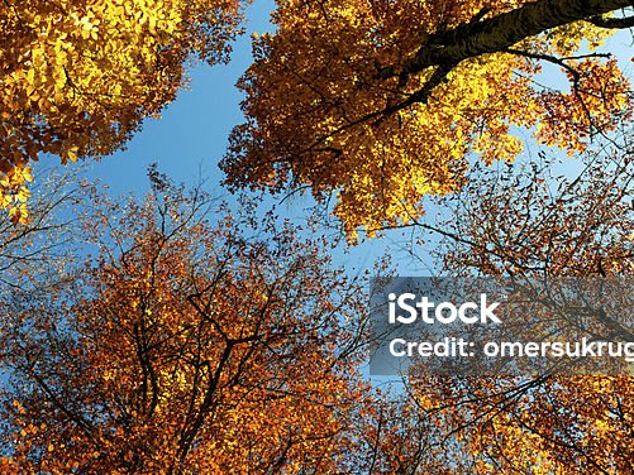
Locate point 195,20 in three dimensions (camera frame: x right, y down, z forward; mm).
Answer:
(-3334, -5922, 15900)

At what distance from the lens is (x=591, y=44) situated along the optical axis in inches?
454

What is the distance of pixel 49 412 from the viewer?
562 inches

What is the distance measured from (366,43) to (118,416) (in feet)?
33.2

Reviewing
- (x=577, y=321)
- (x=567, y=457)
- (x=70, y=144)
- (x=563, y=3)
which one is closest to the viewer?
(x=70, y=144)

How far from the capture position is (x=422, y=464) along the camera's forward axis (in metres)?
16.4

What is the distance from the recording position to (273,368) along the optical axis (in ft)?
53.4

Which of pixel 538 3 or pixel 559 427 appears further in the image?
pixel 559 427

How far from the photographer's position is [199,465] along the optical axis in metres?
13.1

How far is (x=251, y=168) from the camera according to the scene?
12969 mm

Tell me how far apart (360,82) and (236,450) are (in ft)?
30.4

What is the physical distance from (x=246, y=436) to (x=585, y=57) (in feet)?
36.5

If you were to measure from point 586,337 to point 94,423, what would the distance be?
10423mm

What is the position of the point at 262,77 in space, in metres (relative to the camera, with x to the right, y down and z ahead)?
(-1.21, -3.47, 12.89)

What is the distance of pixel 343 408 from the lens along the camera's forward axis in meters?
17.6

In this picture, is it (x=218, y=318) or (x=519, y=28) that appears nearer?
(x=519, y=28)

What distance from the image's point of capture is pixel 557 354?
39.6 feet

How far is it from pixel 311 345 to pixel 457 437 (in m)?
4.48

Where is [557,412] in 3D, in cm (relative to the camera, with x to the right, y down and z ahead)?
(488, 356, 1381)

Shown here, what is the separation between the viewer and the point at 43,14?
5.66 m

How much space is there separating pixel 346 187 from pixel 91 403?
8.42m

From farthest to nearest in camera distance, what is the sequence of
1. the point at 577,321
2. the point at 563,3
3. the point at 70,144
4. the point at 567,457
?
the point at 567,457, the point at 577,321, the point at 563,3, the point at 70,144

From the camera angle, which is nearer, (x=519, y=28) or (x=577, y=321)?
(x=519, y=28)
